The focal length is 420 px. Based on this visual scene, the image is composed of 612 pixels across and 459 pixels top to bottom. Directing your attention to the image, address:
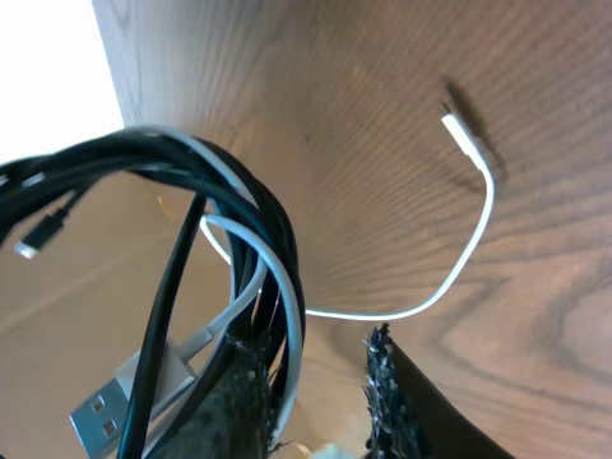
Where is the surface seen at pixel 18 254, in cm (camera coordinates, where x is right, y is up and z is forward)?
(-58.5, -5.1, 82.9)

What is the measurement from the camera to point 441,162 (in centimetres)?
19.2

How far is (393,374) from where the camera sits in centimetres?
7.2

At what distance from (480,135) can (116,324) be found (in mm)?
857

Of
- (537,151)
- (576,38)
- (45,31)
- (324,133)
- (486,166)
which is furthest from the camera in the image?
(45,31)

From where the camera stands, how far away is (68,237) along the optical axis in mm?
865

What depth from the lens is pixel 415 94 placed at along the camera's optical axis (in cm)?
18.3

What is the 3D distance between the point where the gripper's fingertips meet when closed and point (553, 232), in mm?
124

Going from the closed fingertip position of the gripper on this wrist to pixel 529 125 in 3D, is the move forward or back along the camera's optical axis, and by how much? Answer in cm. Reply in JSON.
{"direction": "forward", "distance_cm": 5.3}

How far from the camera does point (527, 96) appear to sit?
0.468 ft

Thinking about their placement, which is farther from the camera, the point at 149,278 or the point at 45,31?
the point at 149,278

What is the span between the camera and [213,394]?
0.072 m

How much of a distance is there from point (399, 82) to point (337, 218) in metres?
0.134

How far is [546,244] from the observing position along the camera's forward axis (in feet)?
0.553

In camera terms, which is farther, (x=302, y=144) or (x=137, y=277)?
(x=137, y=277)

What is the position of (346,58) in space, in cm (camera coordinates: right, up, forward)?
(2.0, 8.6, 20.7)

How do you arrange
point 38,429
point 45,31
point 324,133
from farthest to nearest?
point 38,429
point 45,31
point 324,133

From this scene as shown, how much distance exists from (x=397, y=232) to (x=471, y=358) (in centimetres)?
9.4

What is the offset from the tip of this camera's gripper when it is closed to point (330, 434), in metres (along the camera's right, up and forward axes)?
(0.048, -0.356, 0.694)

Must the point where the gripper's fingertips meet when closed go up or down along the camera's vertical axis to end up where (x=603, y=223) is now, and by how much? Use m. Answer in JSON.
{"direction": "up", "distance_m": 0.036}

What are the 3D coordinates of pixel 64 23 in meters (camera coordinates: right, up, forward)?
(-0.335, 0.286, 0.564)

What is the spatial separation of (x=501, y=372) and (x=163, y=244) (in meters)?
0.812

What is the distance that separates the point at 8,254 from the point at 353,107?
2.886ft

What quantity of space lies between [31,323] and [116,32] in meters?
0.601

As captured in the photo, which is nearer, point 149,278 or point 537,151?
point 537,151

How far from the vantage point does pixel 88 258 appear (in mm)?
867

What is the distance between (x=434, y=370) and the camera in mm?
308
